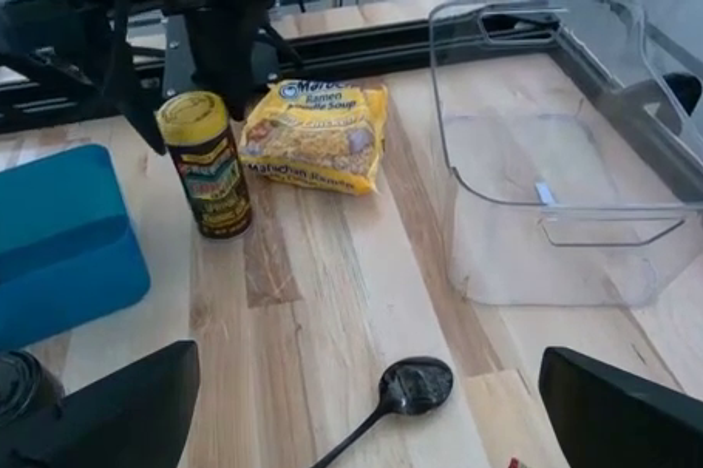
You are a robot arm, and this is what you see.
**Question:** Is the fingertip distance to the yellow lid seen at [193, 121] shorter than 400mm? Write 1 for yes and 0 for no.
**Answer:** 1

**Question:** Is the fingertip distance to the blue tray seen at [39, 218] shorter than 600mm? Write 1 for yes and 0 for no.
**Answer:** 1

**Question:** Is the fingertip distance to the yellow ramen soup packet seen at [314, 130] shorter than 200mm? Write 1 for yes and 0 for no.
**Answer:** 0

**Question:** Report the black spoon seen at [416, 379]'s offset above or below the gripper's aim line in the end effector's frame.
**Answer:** down 114mm

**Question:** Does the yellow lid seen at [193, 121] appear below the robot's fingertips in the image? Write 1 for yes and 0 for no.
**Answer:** 0

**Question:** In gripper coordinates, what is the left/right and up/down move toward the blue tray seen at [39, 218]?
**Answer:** left 256mm; down 44mm

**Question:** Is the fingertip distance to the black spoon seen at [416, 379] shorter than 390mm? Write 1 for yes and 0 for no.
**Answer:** 1

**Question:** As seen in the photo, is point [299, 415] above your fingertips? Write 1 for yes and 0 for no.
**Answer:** 0

